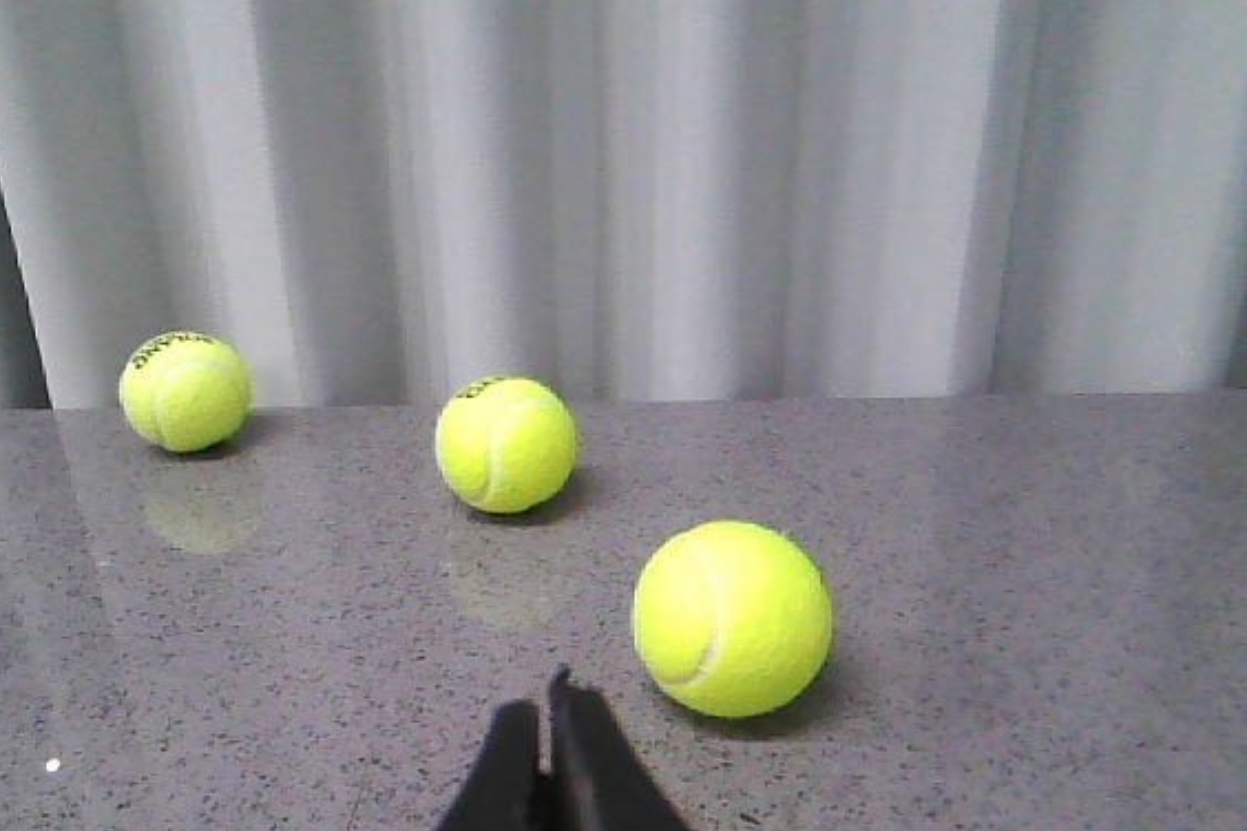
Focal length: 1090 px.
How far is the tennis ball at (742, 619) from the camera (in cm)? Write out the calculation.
Real size ≈ 6.6 cm
Edges: (633, 619), (832, 619)
Apparent size = 832 − 633 = 199 px
Distance from the camera = focal length × real size ÷ apparent size = 1090 × 6.6 ÷ 199 = 36.2 cm
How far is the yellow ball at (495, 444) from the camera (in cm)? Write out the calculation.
Real size ≈ 6.8 cm
Edges: (436, 444), (578, 444)
Apparent size = 578 − 436 = 142 px
Distance from the camera = focal length × real size ÷ apparent size = 1090 × 6.8 ÷ 142 = 52.2 cm
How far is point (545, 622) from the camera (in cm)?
44.4
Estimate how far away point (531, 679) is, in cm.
40.8
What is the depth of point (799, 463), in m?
0.587
